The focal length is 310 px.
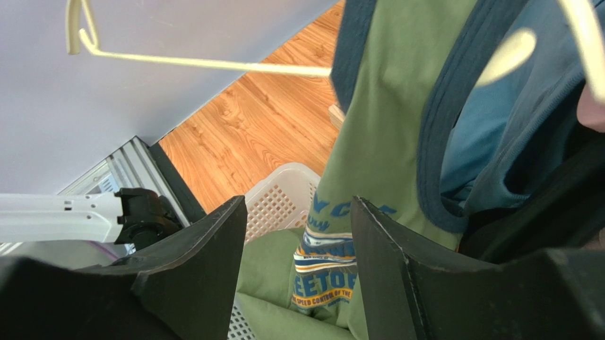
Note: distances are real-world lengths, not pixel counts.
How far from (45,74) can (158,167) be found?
265 millimetres

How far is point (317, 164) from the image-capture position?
58.9 centimetres

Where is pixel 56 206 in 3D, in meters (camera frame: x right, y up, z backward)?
(-0.325, -0.050, -0.403)

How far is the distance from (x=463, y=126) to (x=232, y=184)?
0.42 m

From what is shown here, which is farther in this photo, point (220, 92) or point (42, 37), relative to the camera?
point (220, 92)

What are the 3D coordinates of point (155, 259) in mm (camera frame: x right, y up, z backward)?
(-36, -23, -76)

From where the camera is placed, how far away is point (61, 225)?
402mm

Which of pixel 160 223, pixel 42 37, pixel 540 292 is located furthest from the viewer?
pixel 42 37

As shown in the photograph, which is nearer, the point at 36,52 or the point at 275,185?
the point at 275,185

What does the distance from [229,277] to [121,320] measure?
0.208 ft

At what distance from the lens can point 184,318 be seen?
72mm

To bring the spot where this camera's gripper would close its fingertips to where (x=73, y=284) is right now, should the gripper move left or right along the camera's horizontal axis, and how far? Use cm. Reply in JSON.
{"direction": "left", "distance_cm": 3.1}

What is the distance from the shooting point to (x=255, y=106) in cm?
70.0

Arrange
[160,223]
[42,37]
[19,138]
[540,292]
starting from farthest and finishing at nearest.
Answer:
1. [19,138]
2. [42,37]
3. [160,223]
4. [540,292]

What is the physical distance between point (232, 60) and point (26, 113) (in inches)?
17.14

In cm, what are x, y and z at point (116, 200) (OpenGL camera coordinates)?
(-27.3, -4.7, -45.4)

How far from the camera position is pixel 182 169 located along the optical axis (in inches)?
26.24

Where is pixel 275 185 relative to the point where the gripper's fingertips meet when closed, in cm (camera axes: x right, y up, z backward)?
(-3.6, -1.0, -33.7)

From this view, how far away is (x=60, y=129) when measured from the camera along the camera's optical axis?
63.3 cm

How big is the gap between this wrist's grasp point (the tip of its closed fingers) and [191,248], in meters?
0.07

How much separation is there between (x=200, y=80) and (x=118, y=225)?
17.01 inches

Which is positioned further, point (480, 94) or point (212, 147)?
point (212, 147)

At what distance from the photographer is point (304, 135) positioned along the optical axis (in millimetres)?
628

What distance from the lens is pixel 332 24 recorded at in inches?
30.19

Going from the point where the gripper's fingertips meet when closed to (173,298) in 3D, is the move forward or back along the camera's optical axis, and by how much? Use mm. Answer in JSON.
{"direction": "back", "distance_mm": 83}

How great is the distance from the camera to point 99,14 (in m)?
0.55

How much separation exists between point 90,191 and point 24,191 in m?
0.13
